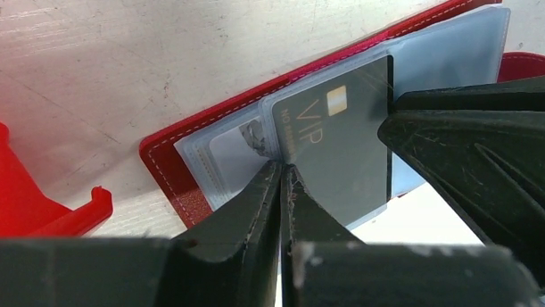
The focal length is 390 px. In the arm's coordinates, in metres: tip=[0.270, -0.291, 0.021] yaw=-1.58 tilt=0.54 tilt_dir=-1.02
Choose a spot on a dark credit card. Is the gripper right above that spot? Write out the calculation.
Dark credit card: at (331, 116)
Where the gripper would land: (267, 151)
Error right in the picture ≈ 0.024 m
Error up in the picture ≈ 0.016 m
Picture right, in the arm's axes = (cos(yaw), sin(yaw)) = (cos(-1.58), sin(-1.58)) = (-0.009, -1.000)
Picture up, in the arm's axes = (-sin(yaw), cos(yaw)) = (1.000, -0.009)
Move = error right × picture right + error up × picture up = 0.024 × (-0.009, -1.000) + 0.016 × (1.000, -0.009) = (0.016, -0.024) m
New position = tip + move = (0.270, -0.291) + (0.016, -0.024) = (0.286, -0.315) m
Distance to move = √(0.016² + (-0.024)²) = 0.029 m
Lined up (within 0.02 m)? 0.029 ≥ 0.02, so no
